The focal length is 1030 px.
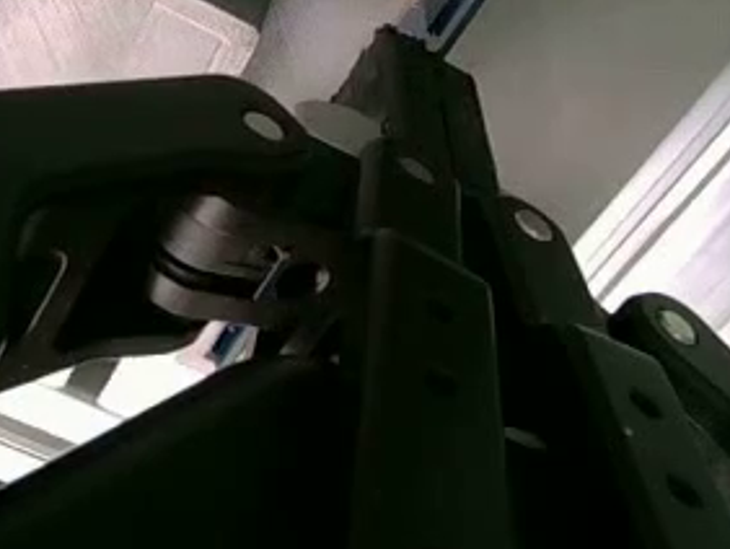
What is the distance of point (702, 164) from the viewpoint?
0.19 meters

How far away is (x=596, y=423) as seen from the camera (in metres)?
0.10

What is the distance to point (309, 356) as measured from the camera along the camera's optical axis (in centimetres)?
9.8

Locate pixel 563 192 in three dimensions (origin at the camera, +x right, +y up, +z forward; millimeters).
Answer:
(37, 15, 191)

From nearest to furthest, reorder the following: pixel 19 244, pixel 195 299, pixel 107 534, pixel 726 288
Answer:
1. pixel 107 534
2. pixel 19 244
3. pixel 195 299
4. pixel 726 288

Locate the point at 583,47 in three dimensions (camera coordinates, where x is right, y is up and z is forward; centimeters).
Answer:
(3.7, 3.9, 17.3)

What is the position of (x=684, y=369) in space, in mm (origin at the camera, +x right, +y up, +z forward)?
(36, -10, 119)

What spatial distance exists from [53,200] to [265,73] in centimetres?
8.9

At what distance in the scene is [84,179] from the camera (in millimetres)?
94

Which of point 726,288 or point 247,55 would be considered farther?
point 726,288

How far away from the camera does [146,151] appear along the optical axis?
3.97 inches

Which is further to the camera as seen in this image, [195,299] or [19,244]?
[195,299]

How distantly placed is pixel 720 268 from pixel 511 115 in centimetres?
5.8

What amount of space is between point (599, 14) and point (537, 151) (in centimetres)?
2.8

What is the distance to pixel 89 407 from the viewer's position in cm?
23.8

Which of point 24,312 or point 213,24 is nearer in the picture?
point 24,312

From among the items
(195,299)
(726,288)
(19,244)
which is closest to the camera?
(19,244)

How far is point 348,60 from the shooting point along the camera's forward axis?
17.4 cm

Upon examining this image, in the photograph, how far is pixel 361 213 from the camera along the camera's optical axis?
11.1cm

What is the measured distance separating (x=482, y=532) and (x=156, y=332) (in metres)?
0.05

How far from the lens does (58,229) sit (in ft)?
0.32

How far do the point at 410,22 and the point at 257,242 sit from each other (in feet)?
0.23
